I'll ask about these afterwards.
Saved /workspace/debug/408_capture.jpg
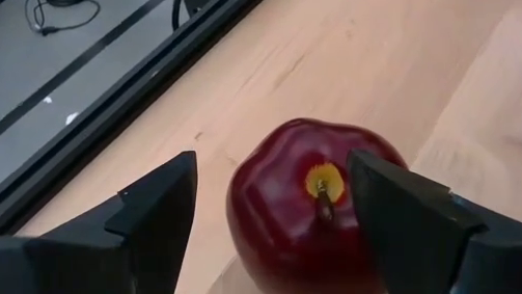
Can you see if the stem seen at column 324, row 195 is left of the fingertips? no
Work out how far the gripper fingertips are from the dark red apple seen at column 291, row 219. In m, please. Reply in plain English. The dark red apple seen at column 291, row 219 is 0.016 m away.
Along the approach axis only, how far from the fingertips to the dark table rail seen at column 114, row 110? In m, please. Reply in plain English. I'd say 0.104 m.
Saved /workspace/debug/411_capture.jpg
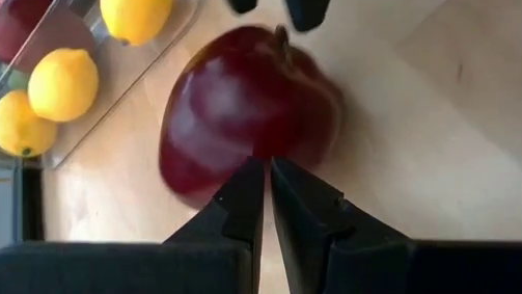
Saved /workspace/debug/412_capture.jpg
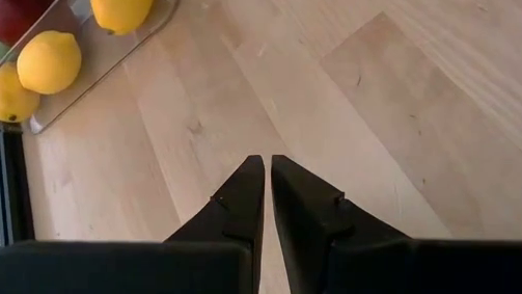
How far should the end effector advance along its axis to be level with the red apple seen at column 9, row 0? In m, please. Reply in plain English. 0.217 m from the fingertips.
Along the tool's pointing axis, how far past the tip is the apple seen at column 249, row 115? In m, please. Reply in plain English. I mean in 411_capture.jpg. Approx. 0.012 m.
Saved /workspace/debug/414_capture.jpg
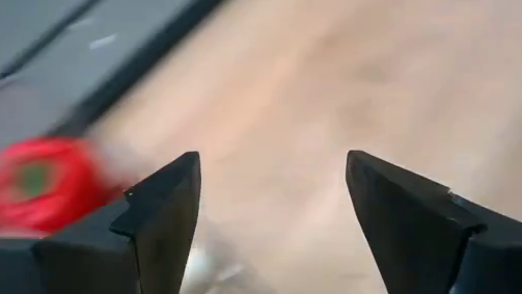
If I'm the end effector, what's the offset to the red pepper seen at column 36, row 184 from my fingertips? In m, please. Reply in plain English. The red pepper seen at column 36, row 184 is 0.152 m to the left, 0.069 m down and 0.103 m forward.
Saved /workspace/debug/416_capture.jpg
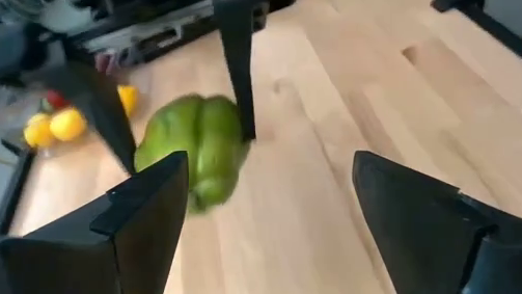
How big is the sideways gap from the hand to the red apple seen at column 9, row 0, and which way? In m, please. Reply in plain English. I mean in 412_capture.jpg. Close to 0.219 m to the left.
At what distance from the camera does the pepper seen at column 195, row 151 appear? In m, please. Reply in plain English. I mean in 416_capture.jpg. The camera is 0.160 m from the pepper seen at column 195, row 151.
